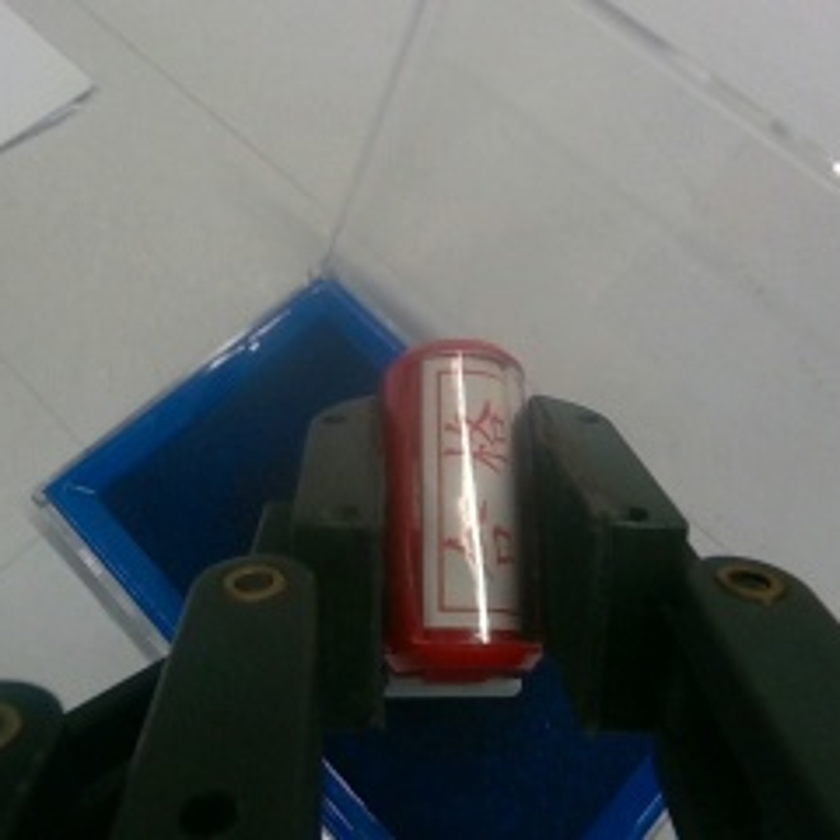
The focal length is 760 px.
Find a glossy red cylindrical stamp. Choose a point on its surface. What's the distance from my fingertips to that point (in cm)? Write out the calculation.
Where the fingertips would meet: pixel (447, 463), depth ≈ 11.2 cm
Glossy red cylindrical stamp: pixel (456, 638), depth ≈ 8.6 cm
Forward = object depth − fingertip depth = 8.6 − 11.2 = -2.6 cm
Right of the fingertips ≈ -0.1 cm
Down from the fingertips ≈ 1.8 cm
Distance = √(forward² + right² + down²) = √((-2.6)² + (-0.1)² + 1.8²) = 3.2 cm
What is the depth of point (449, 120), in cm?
23.2
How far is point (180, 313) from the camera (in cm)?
19.9
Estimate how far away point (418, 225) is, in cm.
21.6
